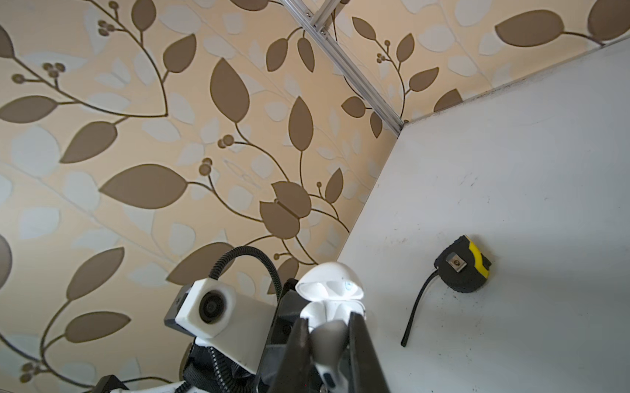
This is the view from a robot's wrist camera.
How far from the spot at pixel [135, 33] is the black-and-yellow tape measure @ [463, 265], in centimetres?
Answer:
Approximately 79.3 centimetres.
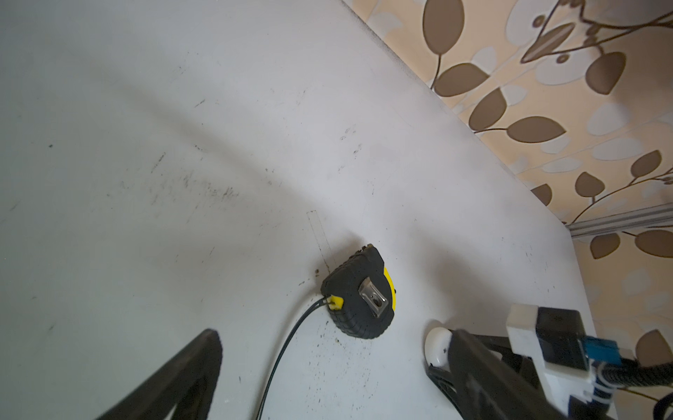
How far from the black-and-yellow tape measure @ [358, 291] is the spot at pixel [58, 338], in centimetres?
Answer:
Approximately 19.8 centimetres.
